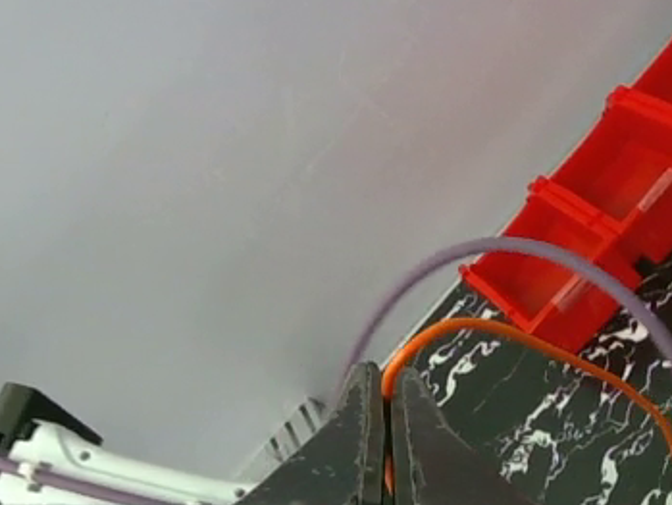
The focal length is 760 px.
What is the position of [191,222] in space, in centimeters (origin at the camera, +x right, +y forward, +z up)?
(-15.4, 82.7, 3.2)

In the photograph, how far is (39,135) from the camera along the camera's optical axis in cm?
74.1

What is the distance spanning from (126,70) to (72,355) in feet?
1.053

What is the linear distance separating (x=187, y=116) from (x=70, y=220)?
0.521 ft

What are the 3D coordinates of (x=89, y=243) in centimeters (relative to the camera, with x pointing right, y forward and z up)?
(-25.3, 80.2, 0.8)

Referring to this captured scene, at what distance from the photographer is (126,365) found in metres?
0.878

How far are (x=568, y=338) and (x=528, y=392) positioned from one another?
0.074 m

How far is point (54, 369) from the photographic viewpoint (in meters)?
0.852

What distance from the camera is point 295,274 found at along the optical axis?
2.944 ft

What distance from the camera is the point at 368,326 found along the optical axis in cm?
93.0

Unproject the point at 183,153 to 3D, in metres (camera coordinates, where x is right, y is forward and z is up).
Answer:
(-0.154, 0.792, 0.101)

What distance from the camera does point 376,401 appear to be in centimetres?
12.5

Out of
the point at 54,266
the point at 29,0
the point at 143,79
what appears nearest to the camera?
the point at 29,0

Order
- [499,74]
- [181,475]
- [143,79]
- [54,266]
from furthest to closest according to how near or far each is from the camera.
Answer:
[499,74] → [54,266] → [143,79] → [181,475]

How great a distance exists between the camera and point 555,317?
67.1cm

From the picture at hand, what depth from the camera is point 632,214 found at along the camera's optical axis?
65.1 centimetres

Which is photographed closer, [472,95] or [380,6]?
[380,6]

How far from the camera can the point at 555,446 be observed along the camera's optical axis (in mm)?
678

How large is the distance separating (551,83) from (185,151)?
0.436 m

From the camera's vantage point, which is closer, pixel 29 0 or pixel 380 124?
pixel 29 0

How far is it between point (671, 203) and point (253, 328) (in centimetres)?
49.1

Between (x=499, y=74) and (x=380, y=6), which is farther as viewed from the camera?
(x=499, y=74)

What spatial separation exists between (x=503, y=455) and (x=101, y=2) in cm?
56.4
